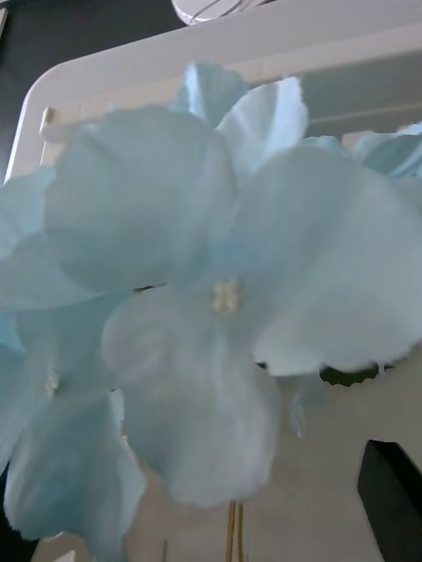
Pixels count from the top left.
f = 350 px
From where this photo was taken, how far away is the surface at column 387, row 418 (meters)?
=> 0.194 metres
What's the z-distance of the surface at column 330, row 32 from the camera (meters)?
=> 0.287 metres
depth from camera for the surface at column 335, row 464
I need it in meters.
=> 0.195 metres
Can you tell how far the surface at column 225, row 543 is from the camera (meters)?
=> 0.200 metres
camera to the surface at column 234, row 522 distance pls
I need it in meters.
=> 0.201 metres
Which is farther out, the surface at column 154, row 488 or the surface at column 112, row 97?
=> the surface at column 112, row 97
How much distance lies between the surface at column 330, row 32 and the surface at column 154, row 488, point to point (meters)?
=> 0.375 metres
